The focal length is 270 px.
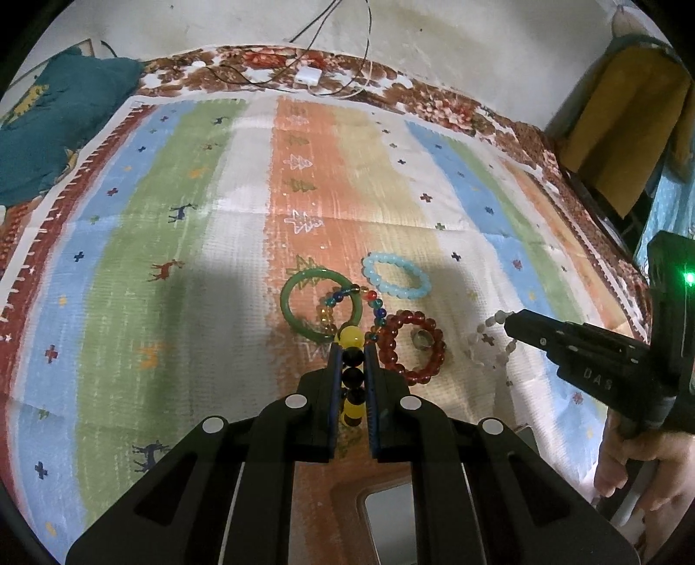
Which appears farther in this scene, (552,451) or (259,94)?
(259,94)

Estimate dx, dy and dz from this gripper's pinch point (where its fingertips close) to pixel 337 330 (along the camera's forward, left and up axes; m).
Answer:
(0.096, 0.012, -0.002)

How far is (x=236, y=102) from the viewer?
424 millimetres

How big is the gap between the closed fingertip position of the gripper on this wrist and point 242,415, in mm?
102

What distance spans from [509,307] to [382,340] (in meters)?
0.195

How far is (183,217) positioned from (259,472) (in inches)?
11.06

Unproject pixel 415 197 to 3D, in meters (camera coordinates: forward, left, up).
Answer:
(0.380, -0.095, 0.135)

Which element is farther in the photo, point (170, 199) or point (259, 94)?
point (259, 94)

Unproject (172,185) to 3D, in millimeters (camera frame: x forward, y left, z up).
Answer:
(262, 226, 128)

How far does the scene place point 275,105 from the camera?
442 millimetres

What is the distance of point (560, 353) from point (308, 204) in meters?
0.290

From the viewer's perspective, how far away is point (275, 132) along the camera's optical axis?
38.5cm

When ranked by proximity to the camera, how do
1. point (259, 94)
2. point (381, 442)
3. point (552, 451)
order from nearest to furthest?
point (381, 442) < point (552, 451) < point (259, 94)

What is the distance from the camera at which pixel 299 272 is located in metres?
0.248

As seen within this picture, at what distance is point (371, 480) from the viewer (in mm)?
162

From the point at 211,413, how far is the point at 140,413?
0.059 meters

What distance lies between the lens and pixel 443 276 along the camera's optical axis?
0.302m

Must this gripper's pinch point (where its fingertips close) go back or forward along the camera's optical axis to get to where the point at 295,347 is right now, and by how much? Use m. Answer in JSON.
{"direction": "forward", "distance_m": 0.076}

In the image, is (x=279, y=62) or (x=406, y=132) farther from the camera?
(x=279, y=62)

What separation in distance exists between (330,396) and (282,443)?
0.026 metres

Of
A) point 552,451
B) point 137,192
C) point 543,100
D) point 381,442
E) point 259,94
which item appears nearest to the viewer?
point 381,442

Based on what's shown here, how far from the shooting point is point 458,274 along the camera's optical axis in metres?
0.312

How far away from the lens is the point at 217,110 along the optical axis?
1.290ft

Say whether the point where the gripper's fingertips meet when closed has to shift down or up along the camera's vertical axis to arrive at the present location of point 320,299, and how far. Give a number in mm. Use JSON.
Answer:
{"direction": "up", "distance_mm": 24}

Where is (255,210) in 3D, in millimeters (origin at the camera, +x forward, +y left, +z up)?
(276, 108, 86)

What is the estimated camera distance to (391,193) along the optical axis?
368 mm

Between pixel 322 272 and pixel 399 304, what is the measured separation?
0.270 feet
